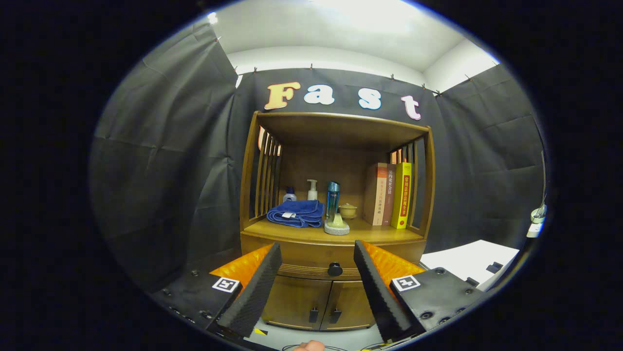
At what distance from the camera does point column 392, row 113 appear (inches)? 47 in.
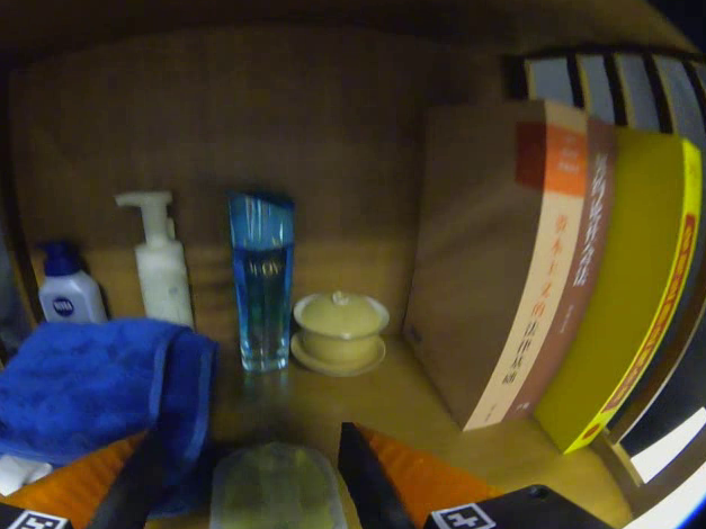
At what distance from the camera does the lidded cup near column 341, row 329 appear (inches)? 12 in.
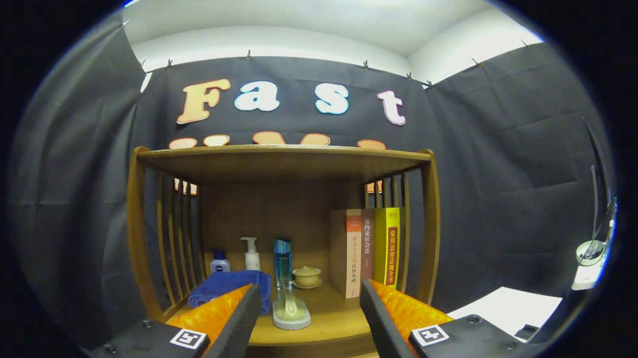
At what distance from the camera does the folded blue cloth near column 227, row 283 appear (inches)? 17 in.
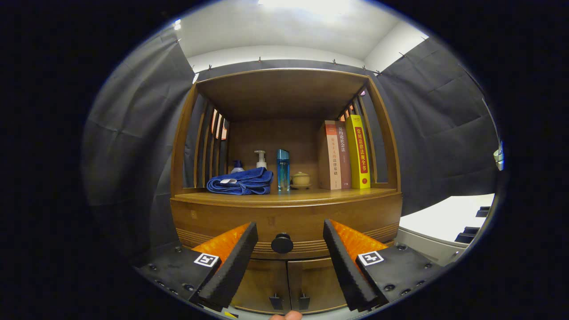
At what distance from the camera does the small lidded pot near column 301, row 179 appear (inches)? 23 in.
